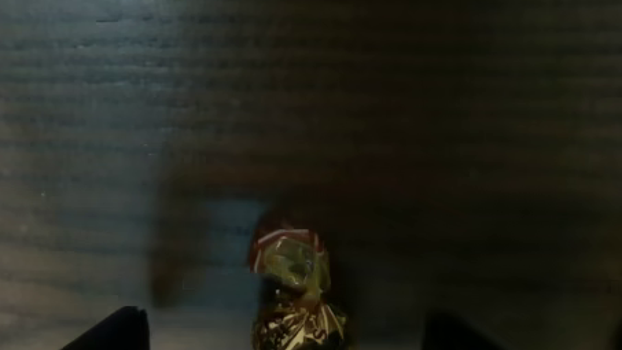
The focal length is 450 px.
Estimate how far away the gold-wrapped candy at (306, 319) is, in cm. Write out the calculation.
Real size ≈ 2.0 cm
Opposite edges: (254, 323), (346, 317)
Apparent size = √((346 - 254)² + (323 - 317)²) = 92 px
Distance = focal length × real size / apparent size = 450 × 2.0 / 92 = 9.8 cm
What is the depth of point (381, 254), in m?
0.096
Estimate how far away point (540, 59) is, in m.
0.077
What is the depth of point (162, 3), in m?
0.075
